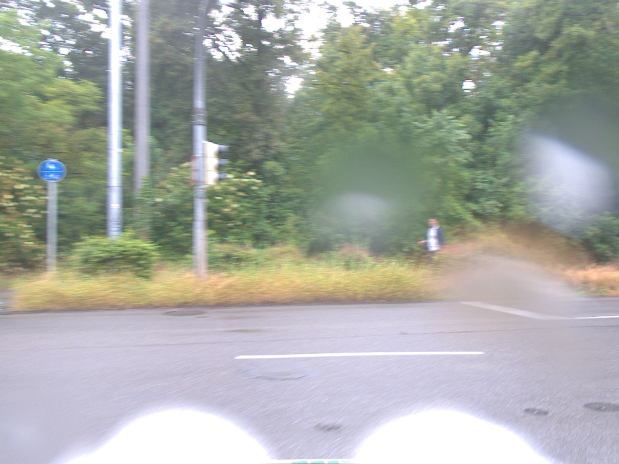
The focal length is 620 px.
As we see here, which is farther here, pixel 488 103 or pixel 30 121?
pixel 488 103

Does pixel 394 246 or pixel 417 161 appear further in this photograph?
pixel 417 161

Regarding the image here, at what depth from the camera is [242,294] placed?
496 inches

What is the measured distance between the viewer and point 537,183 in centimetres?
2210

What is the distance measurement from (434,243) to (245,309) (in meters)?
7.85

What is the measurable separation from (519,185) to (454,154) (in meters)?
2.57

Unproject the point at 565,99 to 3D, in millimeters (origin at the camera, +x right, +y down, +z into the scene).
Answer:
(8773, -4341, 21401)

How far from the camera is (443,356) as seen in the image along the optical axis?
7.43m

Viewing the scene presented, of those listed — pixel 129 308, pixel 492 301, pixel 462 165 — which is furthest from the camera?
pixel 462 165

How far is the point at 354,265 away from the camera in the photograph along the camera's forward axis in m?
13.9

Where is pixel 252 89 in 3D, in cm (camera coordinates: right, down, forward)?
(-214, -505, 2326)

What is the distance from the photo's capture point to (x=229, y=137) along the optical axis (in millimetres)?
27408

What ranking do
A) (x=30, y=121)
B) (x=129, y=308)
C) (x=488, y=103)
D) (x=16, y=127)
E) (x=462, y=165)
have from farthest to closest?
(x=488, y=103) → (x=462, y=165) → (x=16, y=127) → (x=30, y=121) → (x=129, y=308)

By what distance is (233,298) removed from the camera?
1248 centimetres

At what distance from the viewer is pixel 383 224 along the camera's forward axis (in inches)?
784

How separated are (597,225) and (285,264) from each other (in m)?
13.3

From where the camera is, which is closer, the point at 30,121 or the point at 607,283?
the point at 607,283

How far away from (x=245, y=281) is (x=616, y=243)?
1587 cm

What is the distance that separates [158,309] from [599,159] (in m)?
19.2

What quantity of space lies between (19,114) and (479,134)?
19470 mm

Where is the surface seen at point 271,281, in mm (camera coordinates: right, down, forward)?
(-776, 963, 12799)

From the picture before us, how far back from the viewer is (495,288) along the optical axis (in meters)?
14.4

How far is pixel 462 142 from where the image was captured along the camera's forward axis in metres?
26.5
